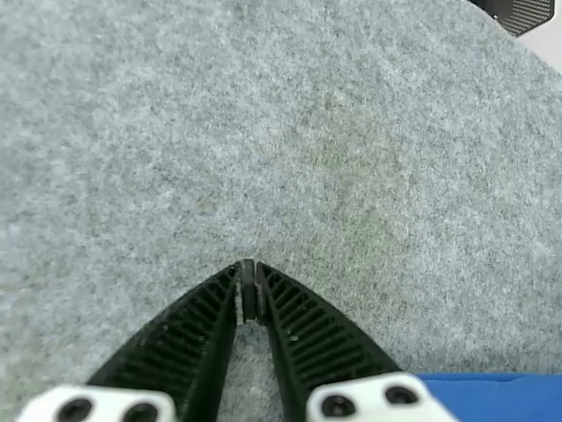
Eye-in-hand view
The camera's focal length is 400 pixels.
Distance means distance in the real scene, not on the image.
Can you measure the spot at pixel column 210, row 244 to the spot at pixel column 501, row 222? around 136 millimetres
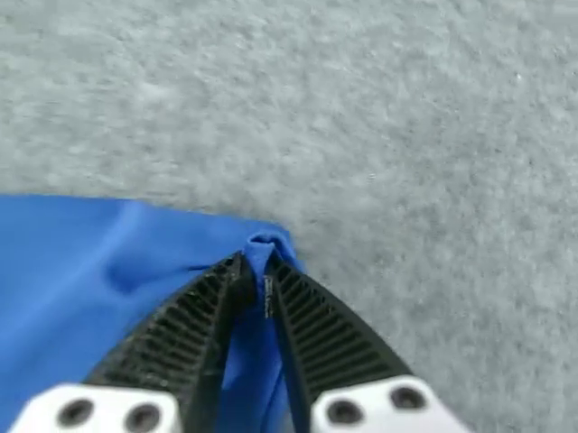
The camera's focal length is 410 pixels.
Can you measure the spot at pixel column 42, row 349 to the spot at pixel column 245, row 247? around 69 millimetres
